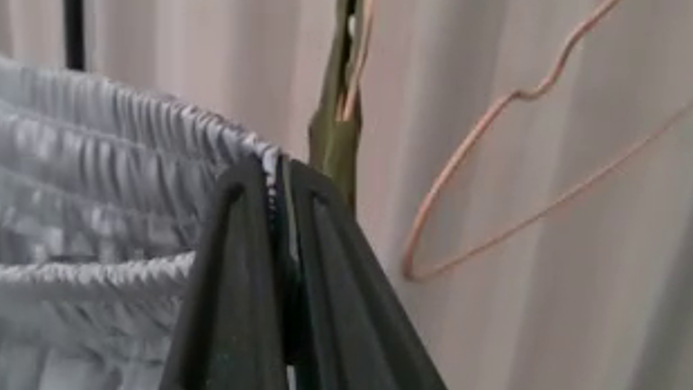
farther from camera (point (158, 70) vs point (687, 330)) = Point (158, 70)
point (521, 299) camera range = 130cm
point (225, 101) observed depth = 150cm
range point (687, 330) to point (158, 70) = 117cm
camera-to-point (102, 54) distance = 170cm
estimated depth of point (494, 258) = 132cm
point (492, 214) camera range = 129cm
